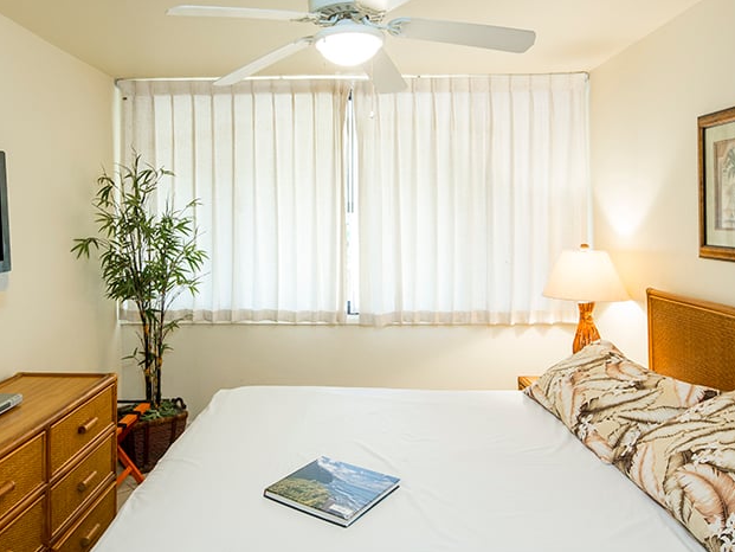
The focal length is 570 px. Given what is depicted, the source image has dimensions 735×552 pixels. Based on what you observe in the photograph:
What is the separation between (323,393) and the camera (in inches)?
112

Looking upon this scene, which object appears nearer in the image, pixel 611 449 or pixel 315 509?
pixel 315 509

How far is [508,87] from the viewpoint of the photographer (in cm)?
379

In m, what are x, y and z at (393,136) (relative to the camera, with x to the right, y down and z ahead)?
(0.18, -0.94, 3.87)

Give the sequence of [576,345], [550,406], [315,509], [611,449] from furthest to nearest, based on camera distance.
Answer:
[576,345] → [550,406] → [611,449] → [315,509]

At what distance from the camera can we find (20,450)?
208 centimetres

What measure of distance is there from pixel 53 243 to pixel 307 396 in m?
1.69

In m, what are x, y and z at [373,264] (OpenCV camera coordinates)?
(0.04, -0.08, 3.92)

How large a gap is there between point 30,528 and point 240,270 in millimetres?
2104

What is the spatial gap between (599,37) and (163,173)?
111 inches

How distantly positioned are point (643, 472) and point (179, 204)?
10.8 ft

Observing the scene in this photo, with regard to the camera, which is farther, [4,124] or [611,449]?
[4,124]

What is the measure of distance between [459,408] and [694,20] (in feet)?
6.86

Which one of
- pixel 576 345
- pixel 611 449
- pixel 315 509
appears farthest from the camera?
pixel 576 345

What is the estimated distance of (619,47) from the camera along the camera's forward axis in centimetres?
322

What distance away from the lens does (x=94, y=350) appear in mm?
3727

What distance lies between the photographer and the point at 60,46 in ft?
10.7

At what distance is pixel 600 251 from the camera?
3181mm

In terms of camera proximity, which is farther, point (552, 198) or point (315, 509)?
point (552, 198)

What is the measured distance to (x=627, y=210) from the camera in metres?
3.29

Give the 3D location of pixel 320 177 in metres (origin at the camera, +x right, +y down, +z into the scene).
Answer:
(-0.32, -0.67, 3.93)

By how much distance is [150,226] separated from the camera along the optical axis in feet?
11.9

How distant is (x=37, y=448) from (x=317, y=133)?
251 centimetres
